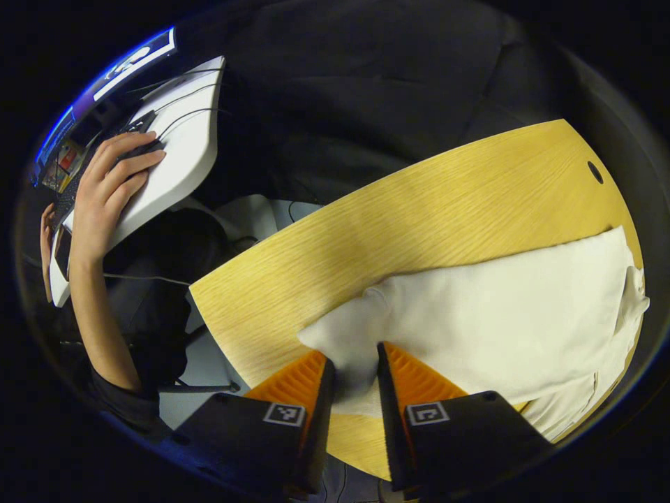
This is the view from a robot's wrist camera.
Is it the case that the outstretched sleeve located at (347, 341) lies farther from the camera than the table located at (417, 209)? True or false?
False.
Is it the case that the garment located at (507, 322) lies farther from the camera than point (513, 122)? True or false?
False.
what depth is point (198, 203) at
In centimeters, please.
64 centimeters.
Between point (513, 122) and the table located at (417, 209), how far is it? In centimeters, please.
68 centimeters.
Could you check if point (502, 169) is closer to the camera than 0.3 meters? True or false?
True.
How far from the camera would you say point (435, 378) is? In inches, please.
3 inches.
